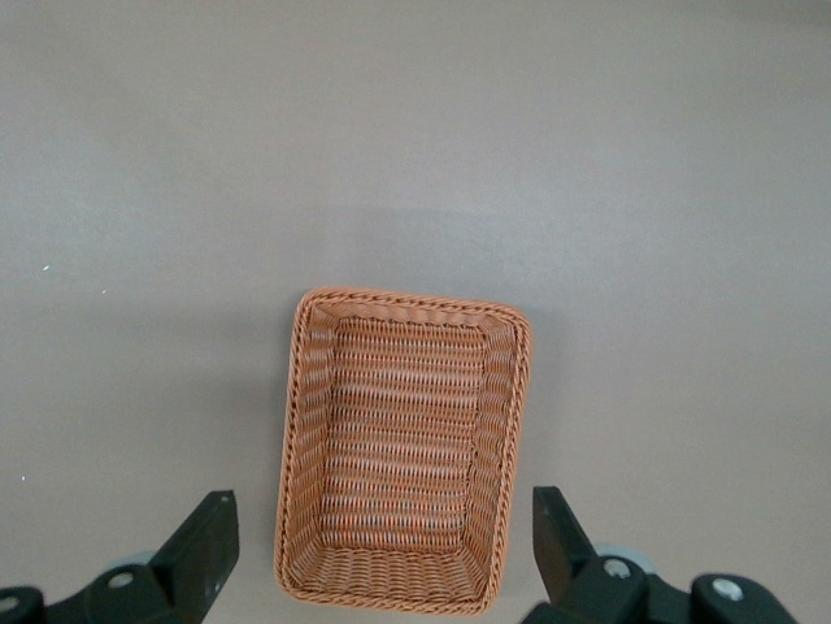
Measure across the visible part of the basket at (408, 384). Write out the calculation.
Actual size ~ 24.0 cm
Edges: (284, 440), (514, 463)
Size in pixels = sqrt((514 - 284)**2 + (463 - 440)**2) = 231 px
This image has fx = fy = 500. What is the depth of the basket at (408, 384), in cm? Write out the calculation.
Depth = focal length * actual size / size in pixels = 500 * 24.0 / 231 = 51.9 cm
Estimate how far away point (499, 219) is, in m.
0.56
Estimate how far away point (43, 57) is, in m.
0.55
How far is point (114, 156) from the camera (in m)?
0.55
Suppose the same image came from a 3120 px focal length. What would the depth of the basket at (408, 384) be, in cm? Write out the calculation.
Depth = focal length * actual size / size in pixels = 3120 * 24.0 / 231 = 324.2 cm
